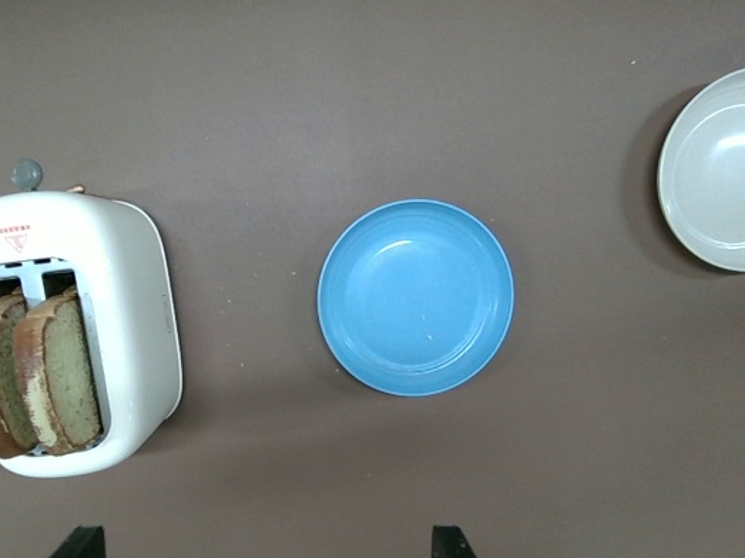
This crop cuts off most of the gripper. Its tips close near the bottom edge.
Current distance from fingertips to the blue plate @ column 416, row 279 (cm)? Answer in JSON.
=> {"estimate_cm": 43.5}
